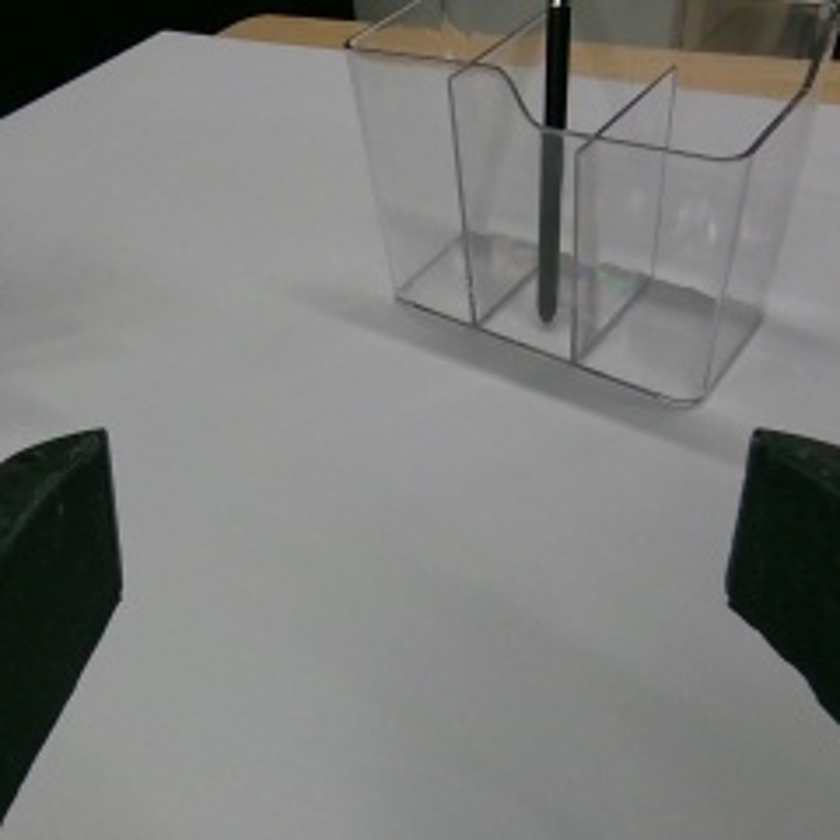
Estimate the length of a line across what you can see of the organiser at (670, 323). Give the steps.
Actual span ≈ 12.8 cm
Edges: (379, 203), (789, 203)
Apparent span = 789 − 379 = 410 px
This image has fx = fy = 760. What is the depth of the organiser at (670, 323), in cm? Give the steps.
Distance = focal length × actual span / apparent span = 760 × 12.8 / 410 = 23.7 cm
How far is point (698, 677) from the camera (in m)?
0.181
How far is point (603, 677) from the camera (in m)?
0.185
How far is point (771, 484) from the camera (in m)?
0.090
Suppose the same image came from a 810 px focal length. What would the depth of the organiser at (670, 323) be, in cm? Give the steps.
Distance = focal length × actual span / apparent span = 810 × 12.8 / 410 = 25.3 cm
